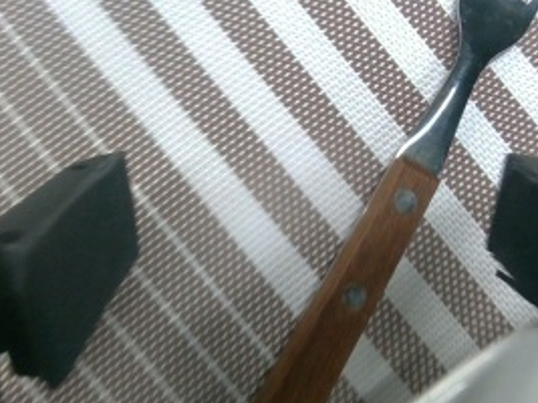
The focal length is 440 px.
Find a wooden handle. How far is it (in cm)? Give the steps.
Position in the image: (307, 371)
Endpoints: (310, 305), (361, 333)
Size in the image = sqrt((361 - 310)^2 + (333 - 305)^2) = 58 px
Physical size: about 1.3 cm
Distance from the camera = focal length * physical size / size in the image = 440 * 1.3 / 58 = 9.9 cm
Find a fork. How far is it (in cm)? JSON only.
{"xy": [498, 7], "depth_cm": 12.5}
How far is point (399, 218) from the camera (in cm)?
10.0
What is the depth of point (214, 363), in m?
0.11
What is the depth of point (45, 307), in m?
0.07
